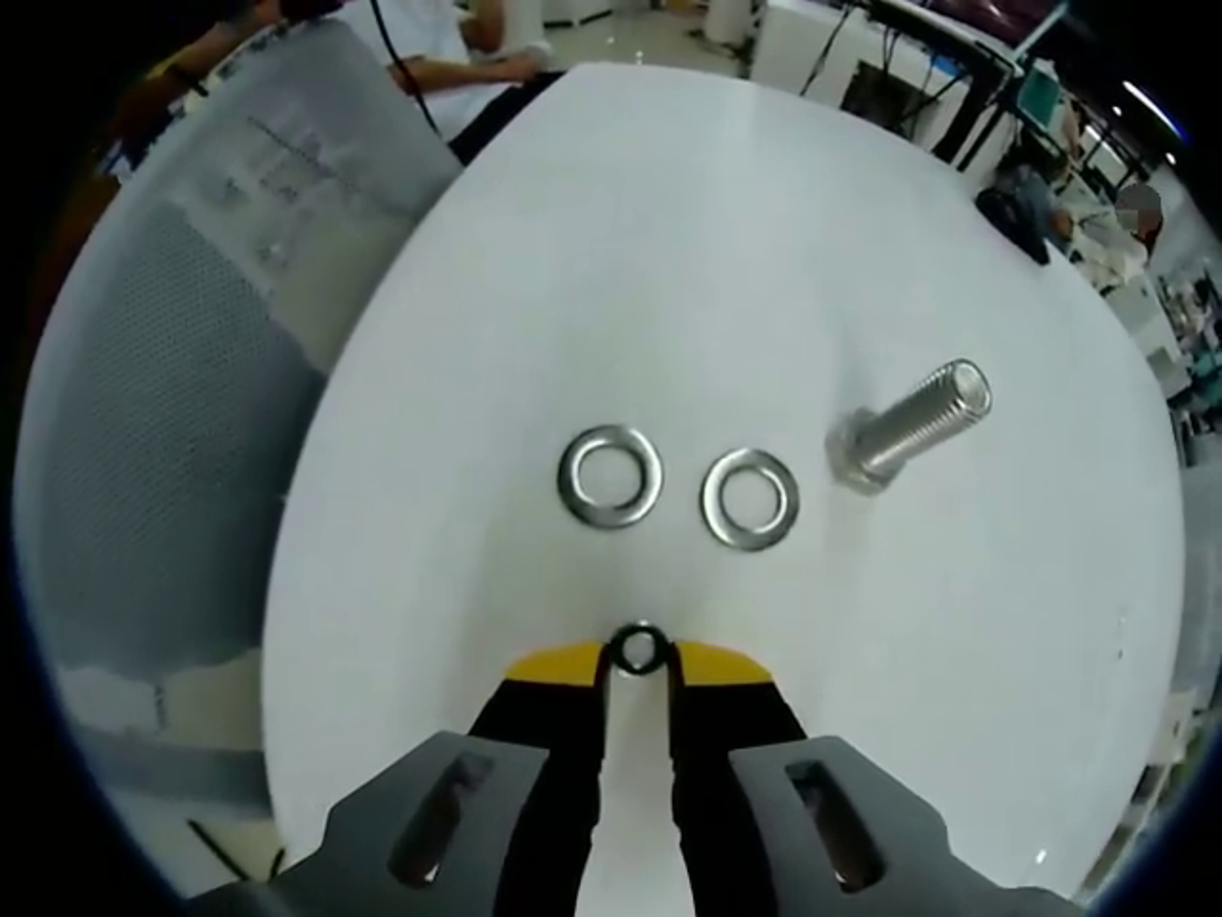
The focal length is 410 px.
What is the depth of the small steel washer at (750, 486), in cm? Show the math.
True size ≈ 3.6 cm
Opposite edges: (750, 449), (750, 551)
Size in pixels = 551 − 449 = 102 px
Depth = focal length × true size ÷ size in pixels = 410 × 3.6 ÷ 102 = 14.5 cm
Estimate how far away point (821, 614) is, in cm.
12.4
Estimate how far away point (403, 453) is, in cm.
14.0
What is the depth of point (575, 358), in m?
0.150
